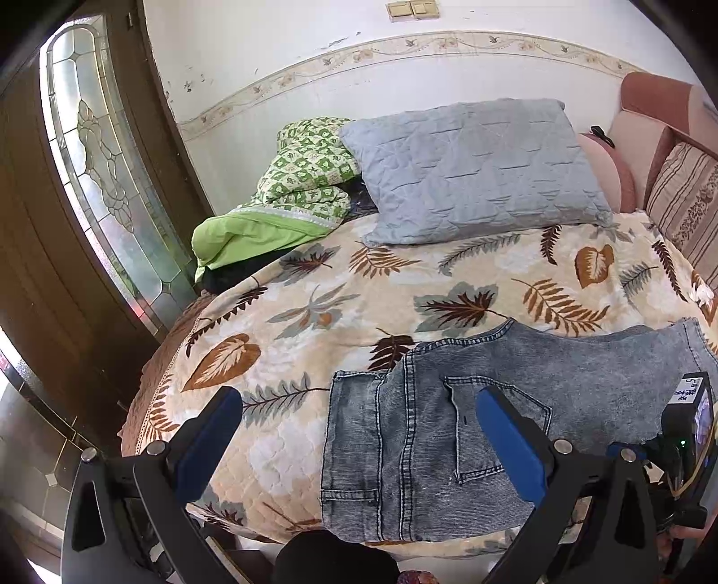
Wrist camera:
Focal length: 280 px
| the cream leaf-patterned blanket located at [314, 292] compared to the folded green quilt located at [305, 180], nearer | the cream leaf-patterned blanket |
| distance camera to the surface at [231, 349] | 47cm |
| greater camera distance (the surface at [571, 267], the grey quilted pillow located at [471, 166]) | the grey quilted pillow located at [471, 166] |
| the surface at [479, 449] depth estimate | 22cm |
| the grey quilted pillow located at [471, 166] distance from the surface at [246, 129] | 92cm |
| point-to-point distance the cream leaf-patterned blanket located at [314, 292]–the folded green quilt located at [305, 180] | 33cm |
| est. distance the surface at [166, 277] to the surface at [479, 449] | 114cm |
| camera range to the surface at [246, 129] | 91cm |
